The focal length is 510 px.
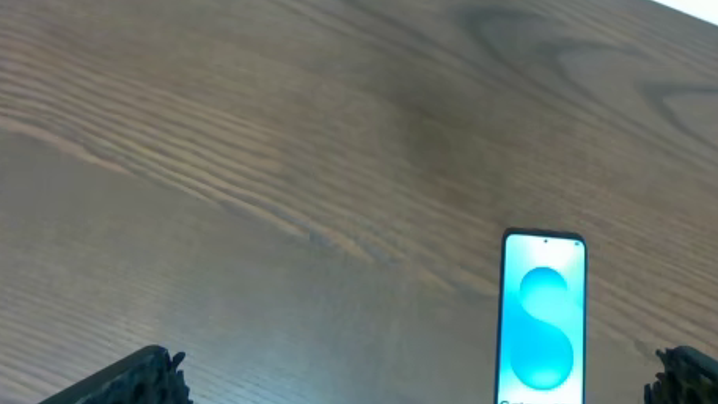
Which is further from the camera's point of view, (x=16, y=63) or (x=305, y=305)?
(x=16, y=63)

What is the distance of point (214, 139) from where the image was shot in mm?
463

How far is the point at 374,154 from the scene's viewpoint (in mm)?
460

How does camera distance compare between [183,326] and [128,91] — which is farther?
[128,91]

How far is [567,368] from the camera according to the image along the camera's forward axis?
1.351ft

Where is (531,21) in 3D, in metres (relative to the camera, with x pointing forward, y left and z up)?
(0.488, -0.171, 0.179)

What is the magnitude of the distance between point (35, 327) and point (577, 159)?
18.91 inches

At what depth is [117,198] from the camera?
453 millimetres

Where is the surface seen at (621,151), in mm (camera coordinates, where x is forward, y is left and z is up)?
(460, -249, 48)

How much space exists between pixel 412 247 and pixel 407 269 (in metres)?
0.02

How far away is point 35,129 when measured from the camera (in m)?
0.47

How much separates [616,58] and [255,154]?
36.0 cm

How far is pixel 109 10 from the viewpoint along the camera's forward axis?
19.27 inches

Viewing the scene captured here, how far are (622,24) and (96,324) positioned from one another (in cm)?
55.4

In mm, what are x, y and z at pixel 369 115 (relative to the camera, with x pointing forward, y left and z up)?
(467, -11, 79)

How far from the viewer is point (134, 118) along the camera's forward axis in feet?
1.53

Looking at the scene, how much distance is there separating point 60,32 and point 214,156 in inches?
7.21

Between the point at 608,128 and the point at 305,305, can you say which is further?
the point at 608,128

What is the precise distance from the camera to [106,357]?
0.43m

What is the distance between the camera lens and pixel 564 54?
48.1 centimetres

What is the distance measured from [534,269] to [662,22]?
295 mm
